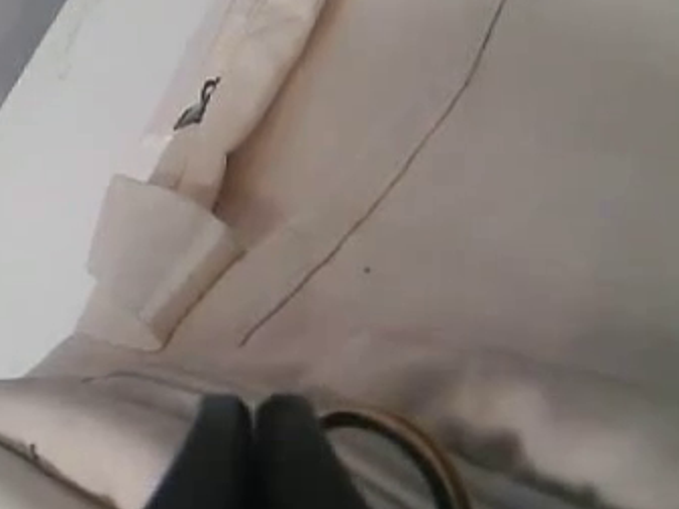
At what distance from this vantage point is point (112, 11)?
53.0 cm

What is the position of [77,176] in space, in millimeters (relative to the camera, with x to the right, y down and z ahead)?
(-128, -38, 477)

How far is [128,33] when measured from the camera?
0.51 m

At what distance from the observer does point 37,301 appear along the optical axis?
44.9 cm

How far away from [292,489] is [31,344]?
1.207ft

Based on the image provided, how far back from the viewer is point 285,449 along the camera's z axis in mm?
101

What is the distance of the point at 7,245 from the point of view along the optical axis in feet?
1.59

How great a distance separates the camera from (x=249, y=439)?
0.10 m

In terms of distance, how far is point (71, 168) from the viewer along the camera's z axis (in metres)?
0.48

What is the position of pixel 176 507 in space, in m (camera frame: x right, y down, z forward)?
(-0.015, 0.023, 0.089)

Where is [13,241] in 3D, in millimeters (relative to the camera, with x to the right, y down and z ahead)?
(-163, -6, 485)

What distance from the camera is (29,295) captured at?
455mm

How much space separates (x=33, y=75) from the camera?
55.2 centimetres
